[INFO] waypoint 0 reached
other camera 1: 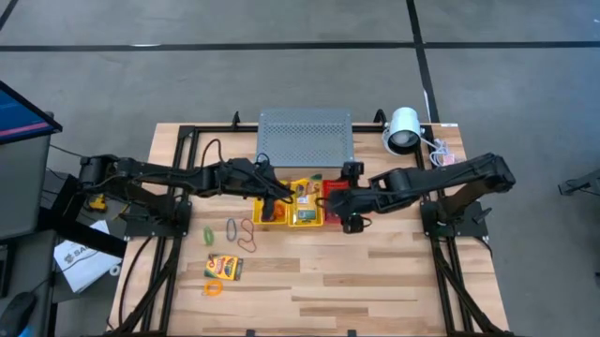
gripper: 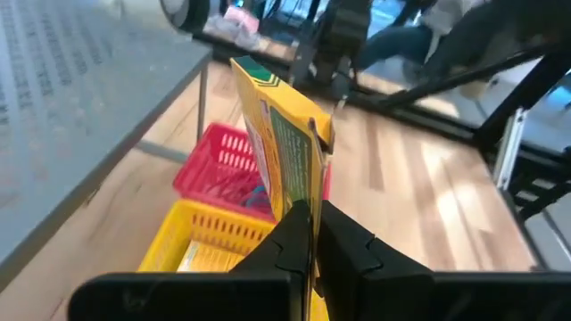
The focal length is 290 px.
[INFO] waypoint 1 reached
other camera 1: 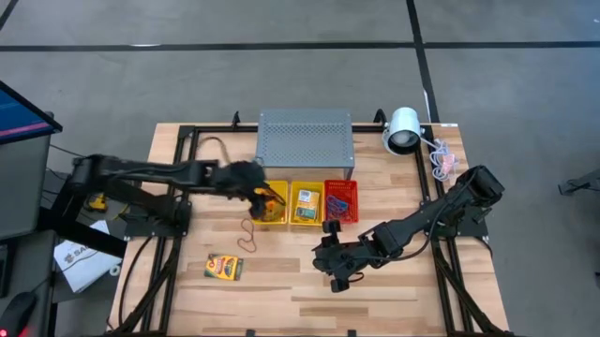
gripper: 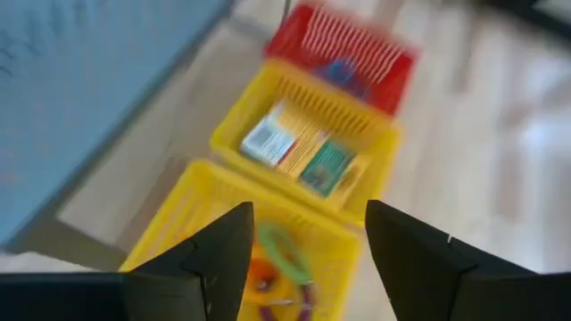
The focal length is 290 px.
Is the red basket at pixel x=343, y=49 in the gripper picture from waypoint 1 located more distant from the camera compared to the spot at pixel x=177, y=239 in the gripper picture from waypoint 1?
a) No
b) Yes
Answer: b) Yes
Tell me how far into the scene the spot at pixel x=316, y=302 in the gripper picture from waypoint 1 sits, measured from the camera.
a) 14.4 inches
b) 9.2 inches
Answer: b) 9.2 inches
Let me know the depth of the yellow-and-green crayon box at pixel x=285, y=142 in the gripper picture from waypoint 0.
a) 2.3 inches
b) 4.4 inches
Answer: b) 4.4 inches
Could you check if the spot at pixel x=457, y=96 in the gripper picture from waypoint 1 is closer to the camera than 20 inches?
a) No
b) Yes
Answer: b) Yes
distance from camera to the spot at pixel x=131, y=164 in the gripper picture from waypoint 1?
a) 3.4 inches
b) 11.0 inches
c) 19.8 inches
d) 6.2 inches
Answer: b) 11.0 inches
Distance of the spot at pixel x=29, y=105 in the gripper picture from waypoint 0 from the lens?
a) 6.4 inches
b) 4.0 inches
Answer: a) 6.4 inches
